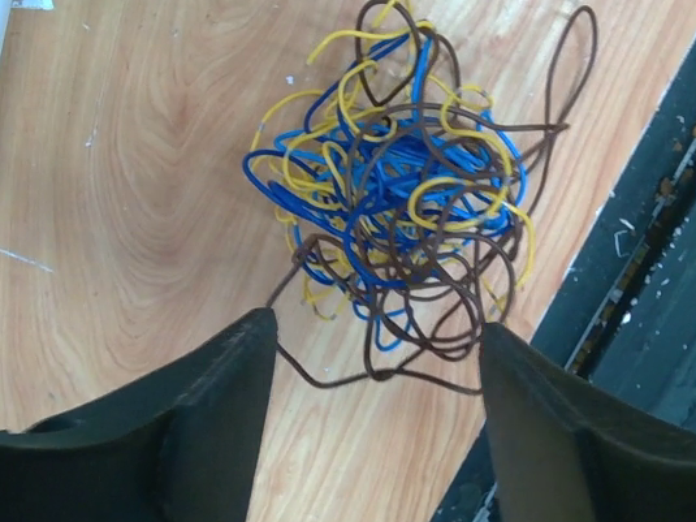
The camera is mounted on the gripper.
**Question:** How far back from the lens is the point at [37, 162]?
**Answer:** 20.9cm

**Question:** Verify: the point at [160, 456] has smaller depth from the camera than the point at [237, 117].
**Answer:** yes

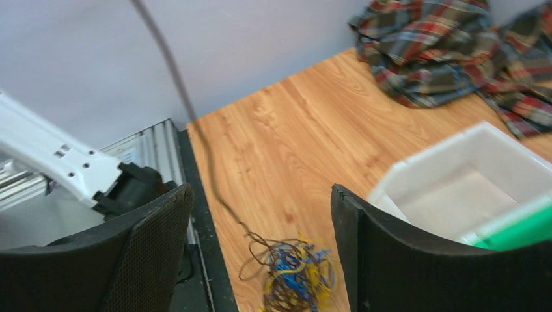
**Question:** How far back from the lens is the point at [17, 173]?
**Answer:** 68.3cm

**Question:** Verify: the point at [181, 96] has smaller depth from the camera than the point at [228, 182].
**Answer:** no

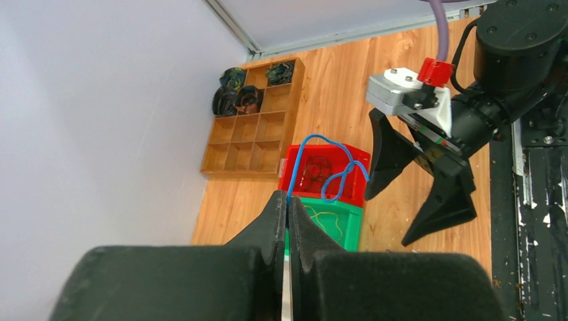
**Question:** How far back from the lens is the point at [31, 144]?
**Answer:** 50.8cm

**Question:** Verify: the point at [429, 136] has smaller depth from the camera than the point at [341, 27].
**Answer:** yes

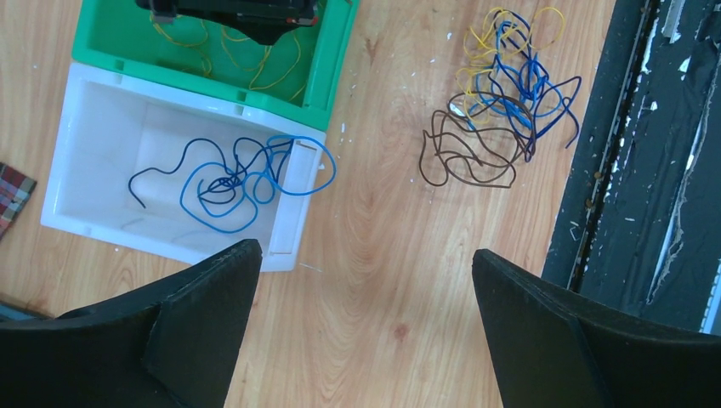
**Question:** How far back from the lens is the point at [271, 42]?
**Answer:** 29.6cm

